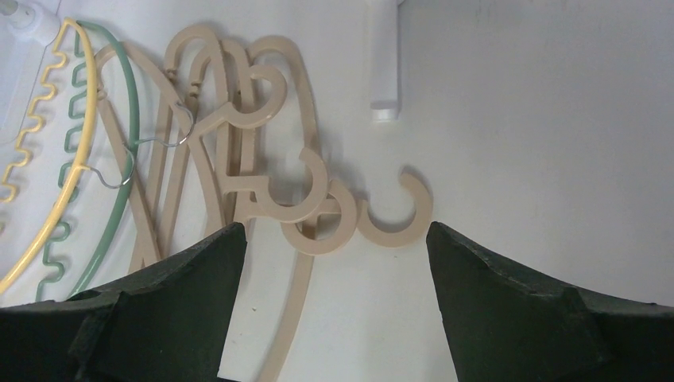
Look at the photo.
Estimate, in the real 3D scene, the distance from the surface at (141, 150) to the surface at (382, 126). Reply in plain English.
Answer: Measured point to point, the surface at (141, 150) and the surface at (382, 126) are 293 millimetres apart.
I want to know how far the surface at (337, 25) is from the surface at (106, 246). Reply in plain English.
Answer: The distance of the surface at (337, 25) from the surface at (106, 246) is about 372 millimetres.
How far is the surface at (141, 150) from me, looking through this camera? Reply in plain English.
Answer: The distance between the camera and the surface at (141, 150) comes out to 415 millimetres.
The surface at (337, 25) vs the surface at (306, 284), which is nearer the lens? Reply in plain English.
Answer: The surface at (337, 25) and the surface at (306, 284) differ in depth, and the closer of them is the surface at (306, 284).
If I drew a straight line from the surface at (384, 146) to the surface at (157, 167), how long would it be? Reply in plain English.
Answer: The surface at (157, 167) lies at a distance from the surface at (384, 146) of about 266 millimetres.
